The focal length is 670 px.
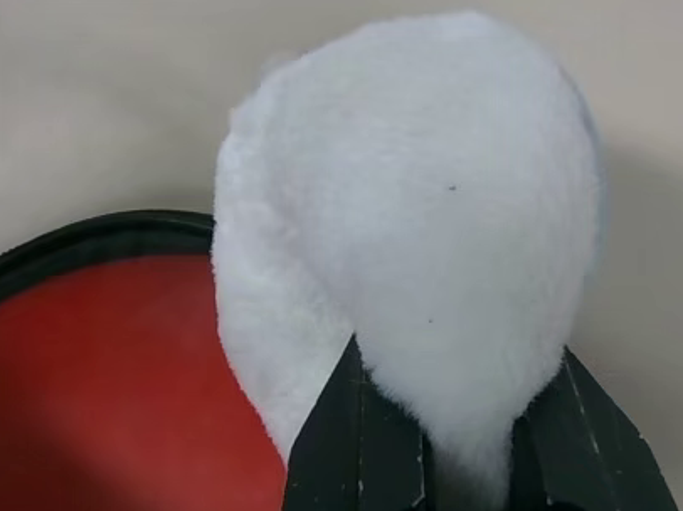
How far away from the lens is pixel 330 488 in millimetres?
61

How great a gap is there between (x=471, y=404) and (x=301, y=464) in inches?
0.69

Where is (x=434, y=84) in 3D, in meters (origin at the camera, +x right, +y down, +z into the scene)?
(0.010, -0.018, 0.071)

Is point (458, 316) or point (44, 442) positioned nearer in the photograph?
point (458, 316)

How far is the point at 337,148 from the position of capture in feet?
0.240

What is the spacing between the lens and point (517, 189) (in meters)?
0.064

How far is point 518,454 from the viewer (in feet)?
0.217

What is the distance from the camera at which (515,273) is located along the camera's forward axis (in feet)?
0.211

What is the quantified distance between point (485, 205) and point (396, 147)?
0.037 ft

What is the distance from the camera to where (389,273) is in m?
0.066

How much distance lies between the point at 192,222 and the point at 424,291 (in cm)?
8.7

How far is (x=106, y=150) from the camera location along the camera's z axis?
0.191 metres

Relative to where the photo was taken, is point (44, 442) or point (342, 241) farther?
point (44, 442)

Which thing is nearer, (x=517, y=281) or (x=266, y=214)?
(x=517, y=281)

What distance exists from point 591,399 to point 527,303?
0.044ft

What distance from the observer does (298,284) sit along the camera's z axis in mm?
94

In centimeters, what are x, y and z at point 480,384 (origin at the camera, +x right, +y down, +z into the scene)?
(1.4, 1.3, 6.5)

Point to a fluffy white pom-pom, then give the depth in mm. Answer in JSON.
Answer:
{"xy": [409, 224], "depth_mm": 64}
